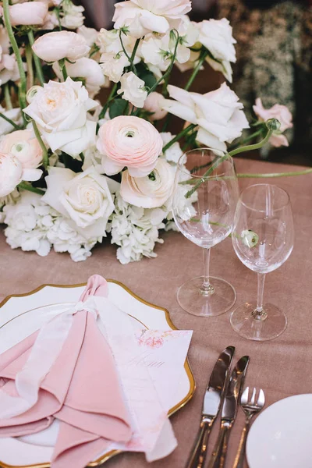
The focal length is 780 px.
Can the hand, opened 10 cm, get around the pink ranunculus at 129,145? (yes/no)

yes

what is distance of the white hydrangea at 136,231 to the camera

Approximately 102.7 cm.

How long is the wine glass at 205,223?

That's around 19.6 cm.

